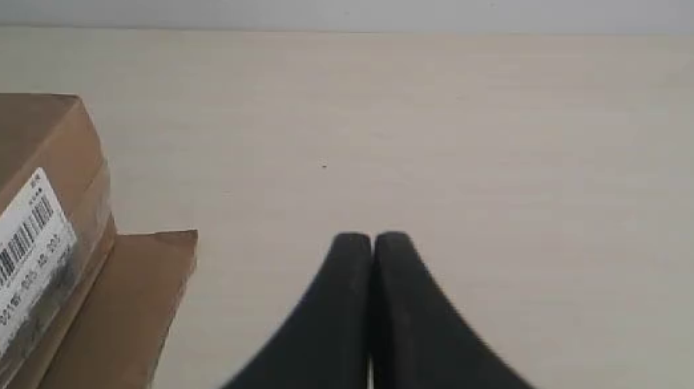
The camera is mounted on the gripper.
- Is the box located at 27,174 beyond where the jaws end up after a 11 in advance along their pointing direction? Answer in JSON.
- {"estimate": false}
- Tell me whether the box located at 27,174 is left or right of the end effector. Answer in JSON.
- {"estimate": "left"}
